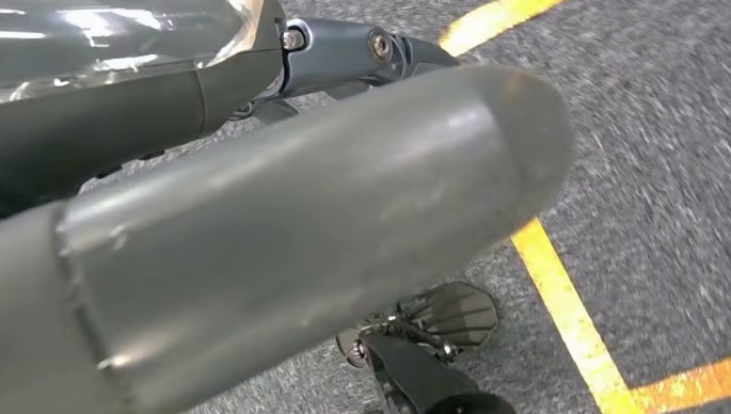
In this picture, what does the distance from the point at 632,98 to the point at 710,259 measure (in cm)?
8.4

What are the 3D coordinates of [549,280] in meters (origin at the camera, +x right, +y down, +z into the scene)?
(0.093, 0.037, 0.234)

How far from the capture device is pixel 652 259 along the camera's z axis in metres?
0.223

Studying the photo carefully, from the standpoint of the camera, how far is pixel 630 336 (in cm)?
22.5

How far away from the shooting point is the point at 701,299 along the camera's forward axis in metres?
0.218

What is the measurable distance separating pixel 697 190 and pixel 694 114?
36 millimetres

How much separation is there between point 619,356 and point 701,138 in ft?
0.367

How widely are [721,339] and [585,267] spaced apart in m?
0.067

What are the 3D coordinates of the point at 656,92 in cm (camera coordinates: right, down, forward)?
(14.1, -5.5, 22.3)

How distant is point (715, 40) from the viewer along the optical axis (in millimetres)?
218

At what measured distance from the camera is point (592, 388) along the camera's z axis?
22.9cm

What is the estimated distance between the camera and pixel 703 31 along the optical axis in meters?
0.219

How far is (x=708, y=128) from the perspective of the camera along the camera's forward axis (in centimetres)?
21.8

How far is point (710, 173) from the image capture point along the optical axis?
218mm

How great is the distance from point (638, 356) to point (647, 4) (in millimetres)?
171

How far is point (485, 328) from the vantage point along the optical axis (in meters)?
0.241

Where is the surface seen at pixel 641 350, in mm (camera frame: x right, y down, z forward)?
(134, 69, 224)

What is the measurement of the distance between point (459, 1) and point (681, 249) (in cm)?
16.5
